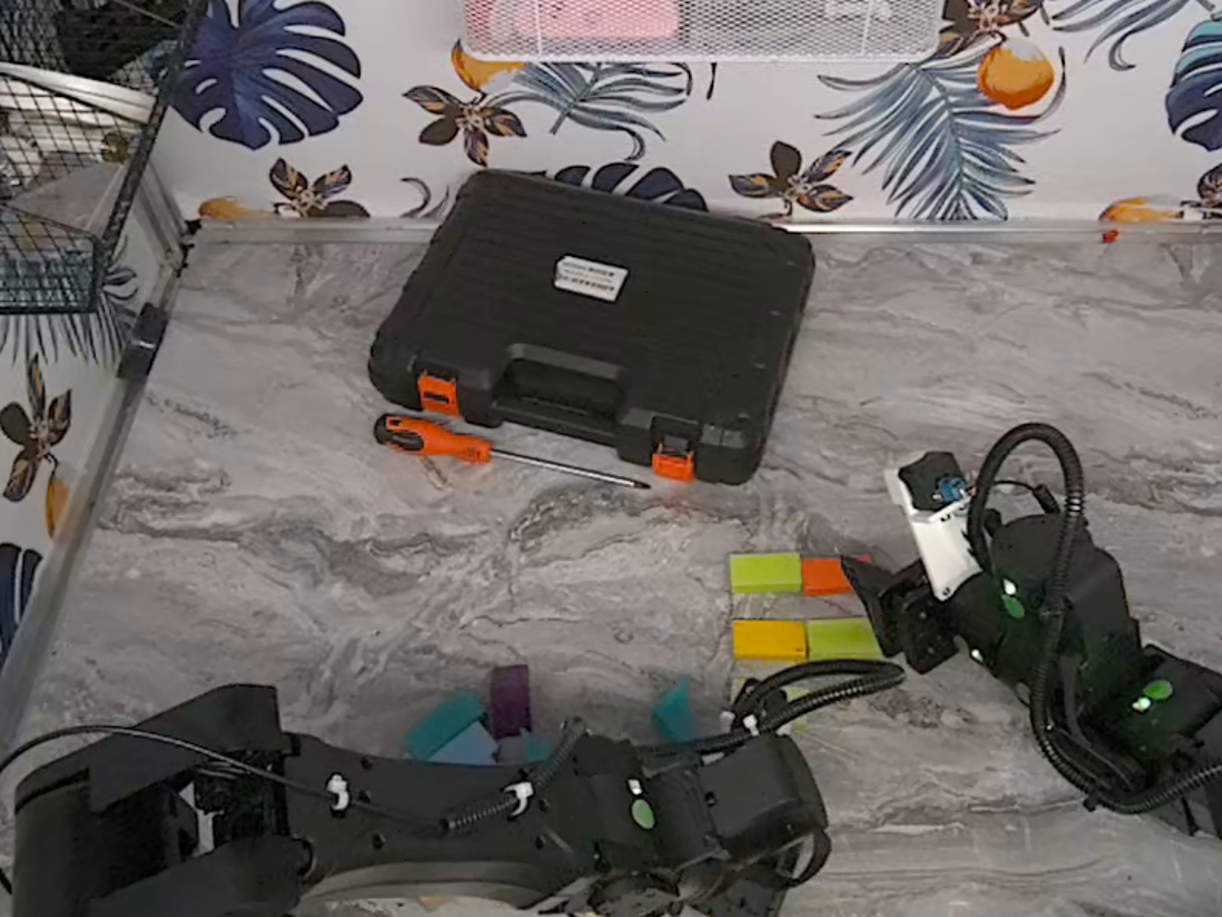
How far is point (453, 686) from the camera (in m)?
0.923
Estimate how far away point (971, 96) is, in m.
1.142
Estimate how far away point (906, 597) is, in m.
0.749
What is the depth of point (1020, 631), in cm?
66.1
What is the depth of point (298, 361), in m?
1.135
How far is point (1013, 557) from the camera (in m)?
0.655
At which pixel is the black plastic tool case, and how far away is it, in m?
(658, 332), 1.043 m
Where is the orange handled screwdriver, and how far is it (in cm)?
(396, 433), 104.4 cm
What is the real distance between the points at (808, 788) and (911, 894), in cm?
23.3
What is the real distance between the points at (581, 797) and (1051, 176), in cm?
90.4
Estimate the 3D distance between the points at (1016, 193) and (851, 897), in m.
0.766
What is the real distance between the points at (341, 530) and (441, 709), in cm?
19.5
